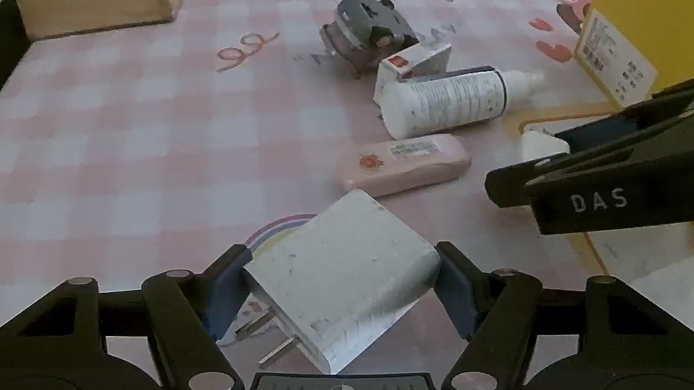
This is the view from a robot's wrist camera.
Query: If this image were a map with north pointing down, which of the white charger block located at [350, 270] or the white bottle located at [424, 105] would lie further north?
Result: the white charger block
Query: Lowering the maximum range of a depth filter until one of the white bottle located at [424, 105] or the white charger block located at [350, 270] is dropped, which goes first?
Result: the white bottle
